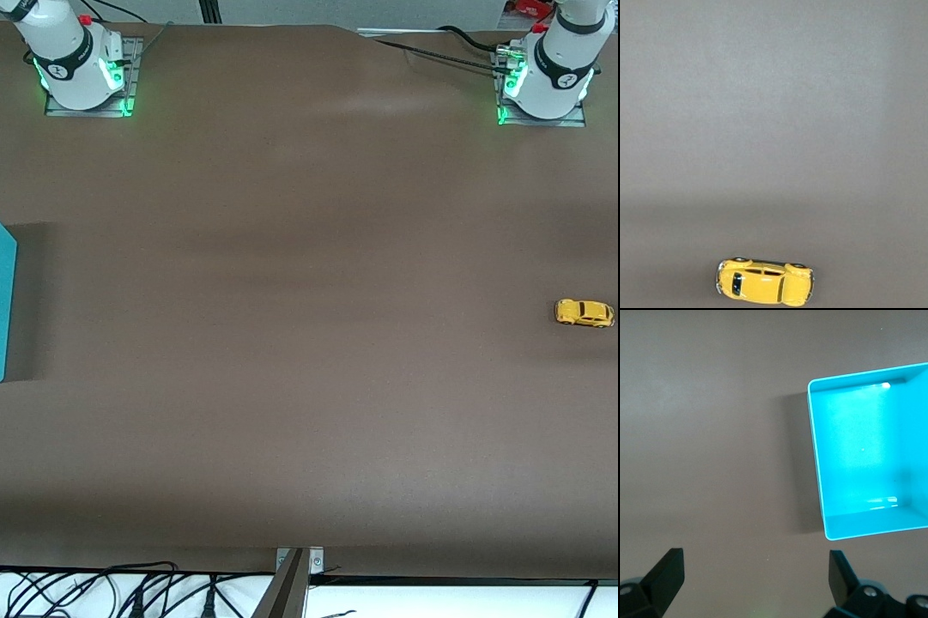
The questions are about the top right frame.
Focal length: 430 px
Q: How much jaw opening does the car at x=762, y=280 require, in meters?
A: About 0.047 m
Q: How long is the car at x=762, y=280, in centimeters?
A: About 11.0 cm
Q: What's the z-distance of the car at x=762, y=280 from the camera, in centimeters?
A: About 47.4 cm
